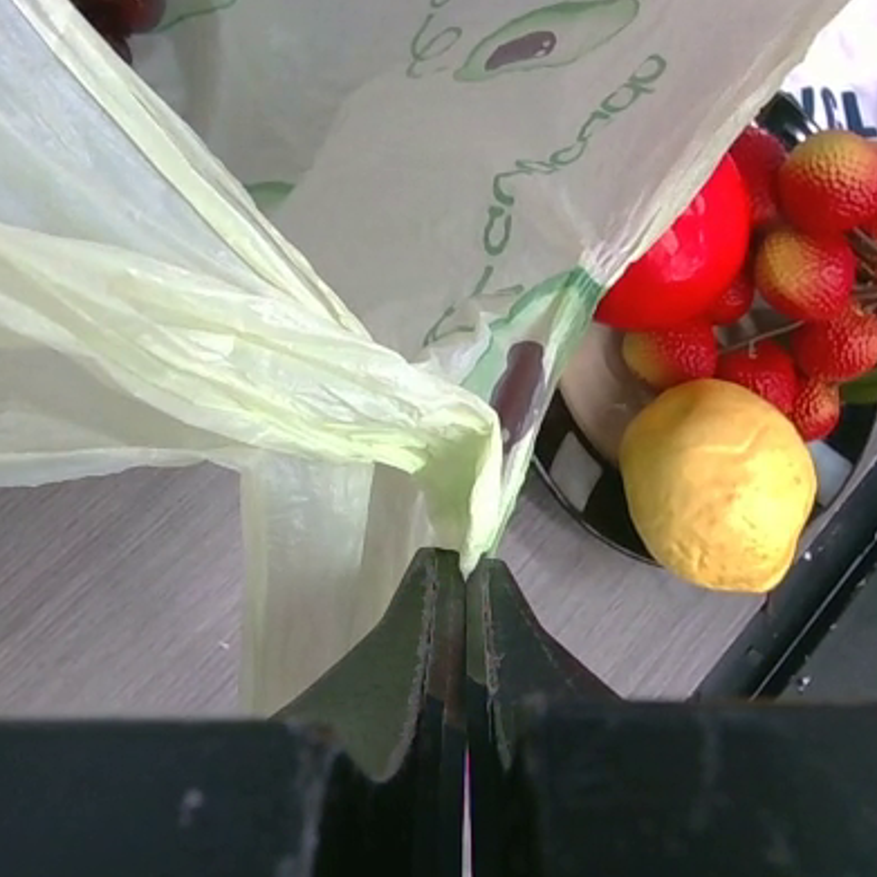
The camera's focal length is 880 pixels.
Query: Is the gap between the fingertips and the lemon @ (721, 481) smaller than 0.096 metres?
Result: no
